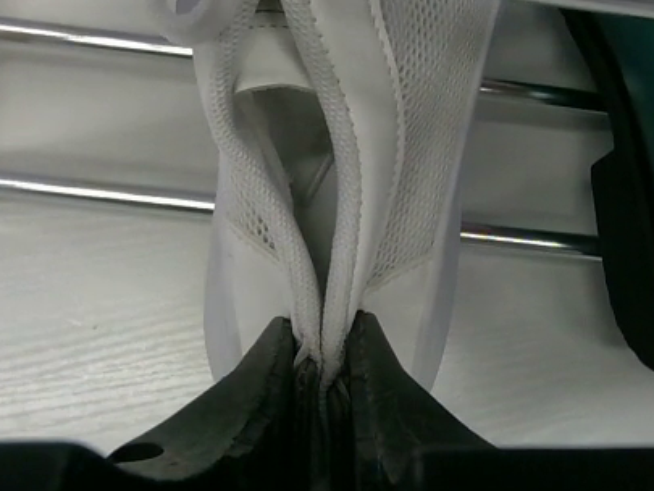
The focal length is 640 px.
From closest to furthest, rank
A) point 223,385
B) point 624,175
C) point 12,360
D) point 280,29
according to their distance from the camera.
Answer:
point 223,385, point 280,29, point 624,175, point 12,360

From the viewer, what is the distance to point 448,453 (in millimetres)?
33

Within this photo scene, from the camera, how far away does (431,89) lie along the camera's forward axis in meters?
0.134

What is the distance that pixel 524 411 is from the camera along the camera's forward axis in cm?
24.7

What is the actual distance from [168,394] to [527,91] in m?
0.183

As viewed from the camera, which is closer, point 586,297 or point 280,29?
point 280,29

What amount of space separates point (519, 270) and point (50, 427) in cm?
18.9

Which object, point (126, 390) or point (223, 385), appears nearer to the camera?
point (223, 385)

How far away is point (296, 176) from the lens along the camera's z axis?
0.138 meters

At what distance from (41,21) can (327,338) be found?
0.194 metres

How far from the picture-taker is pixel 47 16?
262 mm

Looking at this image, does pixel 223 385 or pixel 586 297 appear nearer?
pixel 223 385

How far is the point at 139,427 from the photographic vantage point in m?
0.238

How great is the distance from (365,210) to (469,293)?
5.34 inches

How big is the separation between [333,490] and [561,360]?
0.543ft

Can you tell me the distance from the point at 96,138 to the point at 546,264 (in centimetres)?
18.7

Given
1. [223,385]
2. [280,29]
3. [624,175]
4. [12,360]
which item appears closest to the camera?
[223,385]

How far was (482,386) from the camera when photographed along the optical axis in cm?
24.7

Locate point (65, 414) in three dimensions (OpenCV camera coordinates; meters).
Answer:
(-0.096, 0.062, 0.238)

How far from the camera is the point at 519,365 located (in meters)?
0.250

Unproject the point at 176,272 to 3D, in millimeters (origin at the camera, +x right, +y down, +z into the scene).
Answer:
(-58, 10, 248)

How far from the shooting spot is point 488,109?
0.869 feet

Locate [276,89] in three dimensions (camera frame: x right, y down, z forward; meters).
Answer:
(-0.010, -0.032, 0.132)
